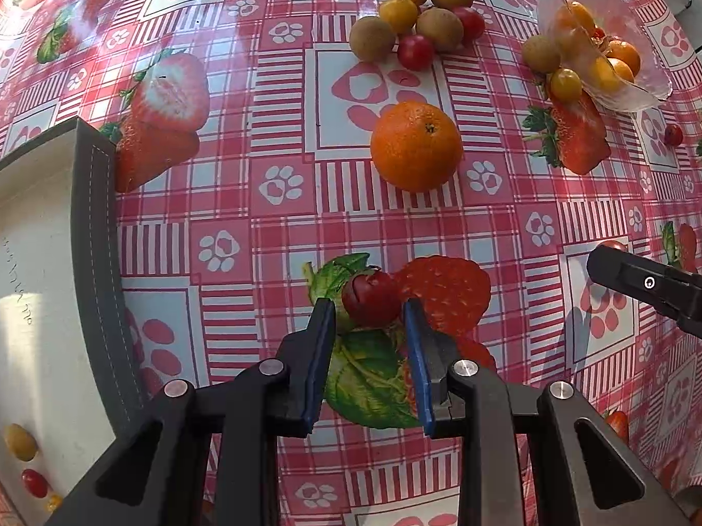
Q1. Ignore everything else; how wide is the loose orange @ (416, 145)?
[1] 3.7 cm
[2] 1.7 cm
[3] 8.0 cm
A1. 1

Q2. Give the 3D distance separating the loose orange @ (416, 145) and the dark red cherry tomato @ (371, 297).
[1] 5.9 cm
[2] 1.7 cm
[3] 3.2 cm
[4] 0.9 cm
A2. 1

Q3. please estimate depth for the loose orange @ (416, 145)
[1] 24.9 cm
[2] 11.6 cm
[3] 2.5 cm
[4] 5.4 cm
A3. 2

Q4. Tell me how far into the scene the dark red cherry tomato @ (371, 297) sits, measured from the camera.
[1] 7.6 cm
[2] 11.6 cm
A4. 2

